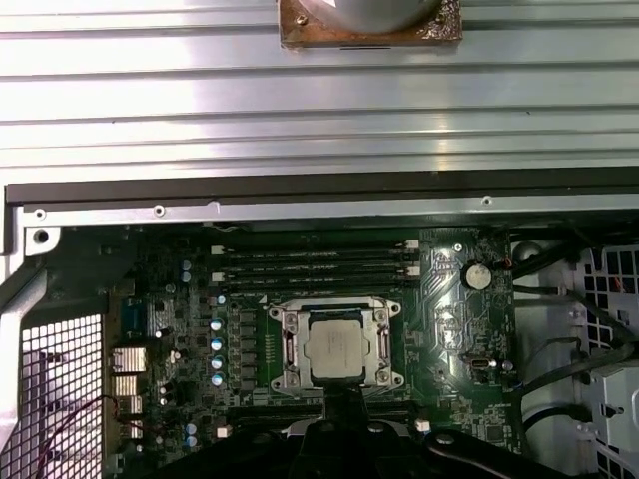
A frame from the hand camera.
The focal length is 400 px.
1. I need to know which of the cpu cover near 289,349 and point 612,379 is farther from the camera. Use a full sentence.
Of the cpu cover near 289,349 and point 612,379, the one sitting further away is the cpu cover near 289,349.
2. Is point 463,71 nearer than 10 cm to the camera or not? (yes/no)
No.
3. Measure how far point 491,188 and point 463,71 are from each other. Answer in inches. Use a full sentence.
In the real scene, point 491,188 and point 463,71 are separated by 8.9 in, point to point.
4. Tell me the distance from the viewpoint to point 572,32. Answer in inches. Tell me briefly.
Point 572,32 appears at a camera distance of 13.7 in.
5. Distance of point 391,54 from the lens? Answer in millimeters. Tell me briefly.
From the lens, point 391,54 is about 345 mm away.
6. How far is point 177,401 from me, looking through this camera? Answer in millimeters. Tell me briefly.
The z-distance from the camera to point 177,401 is 301 mm.
